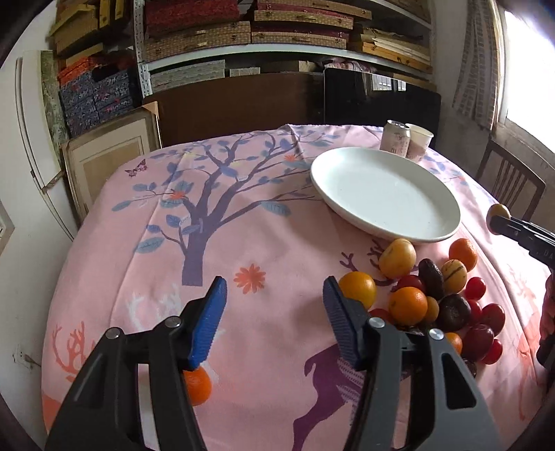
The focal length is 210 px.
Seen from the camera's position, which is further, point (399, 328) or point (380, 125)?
point (380, 125)

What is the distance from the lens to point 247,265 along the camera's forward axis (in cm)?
22.3

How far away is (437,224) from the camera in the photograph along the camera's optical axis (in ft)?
0.826

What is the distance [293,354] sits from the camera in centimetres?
15.5

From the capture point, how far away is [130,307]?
17.6 centimetres

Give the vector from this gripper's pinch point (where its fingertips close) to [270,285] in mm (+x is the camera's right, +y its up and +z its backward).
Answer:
(-4, -21, -75)

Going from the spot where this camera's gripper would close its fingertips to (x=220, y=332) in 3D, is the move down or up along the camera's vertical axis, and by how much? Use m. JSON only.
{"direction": "down", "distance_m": 0.057}

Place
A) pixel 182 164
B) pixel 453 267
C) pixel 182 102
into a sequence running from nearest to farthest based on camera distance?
1. pixel 453 267
2. pixel 182 164
3. pixel 182 102

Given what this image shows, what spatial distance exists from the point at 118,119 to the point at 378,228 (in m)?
1.195

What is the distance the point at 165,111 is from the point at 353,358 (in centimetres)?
116.5

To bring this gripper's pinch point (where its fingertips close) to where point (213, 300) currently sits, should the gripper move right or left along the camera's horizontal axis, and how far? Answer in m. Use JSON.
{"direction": "left", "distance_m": 0.029}

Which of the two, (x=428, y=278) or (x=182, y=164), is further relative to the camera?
(x=182, y=164)

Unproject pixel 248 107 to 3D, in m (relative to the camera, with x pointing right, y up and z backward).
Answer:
(-0.131, 0.612, -0.954)

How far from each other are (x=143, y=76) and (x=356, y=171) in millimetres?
1100

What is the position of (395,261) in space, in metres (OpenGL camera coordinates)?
(0.119, -0.032, -0.185)

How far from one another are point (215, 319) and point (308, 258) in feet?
0.486

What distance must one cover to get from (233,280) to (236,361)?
8.4cm

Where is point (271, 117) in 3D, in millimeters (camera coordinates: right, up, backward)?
(-14, 578, -1005)

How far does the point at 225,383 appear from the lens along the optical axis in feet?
0.443

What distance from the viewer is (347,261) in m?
0.223

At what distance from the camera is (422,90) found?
3.022 feet

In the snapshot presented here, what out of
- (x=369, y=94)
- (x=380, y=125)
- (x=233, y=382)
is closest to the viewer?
(x=233, y=382)

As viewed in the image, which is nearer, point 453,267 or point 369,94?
point 453,267

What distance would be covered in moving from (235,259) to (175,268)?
0.230ft

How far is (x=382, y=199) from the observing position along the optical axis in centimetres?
30.1

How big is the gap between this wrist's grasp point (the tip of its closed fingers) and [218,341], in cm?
8.7

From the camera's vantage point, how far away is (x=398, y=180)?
1.132ft
